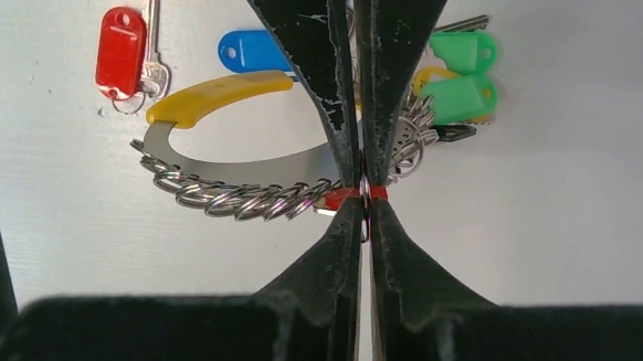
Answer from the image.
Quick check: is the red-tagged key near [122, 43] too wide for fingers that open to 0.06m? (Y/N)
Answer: N
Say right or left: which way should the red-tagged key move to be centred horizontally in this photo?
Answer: Right
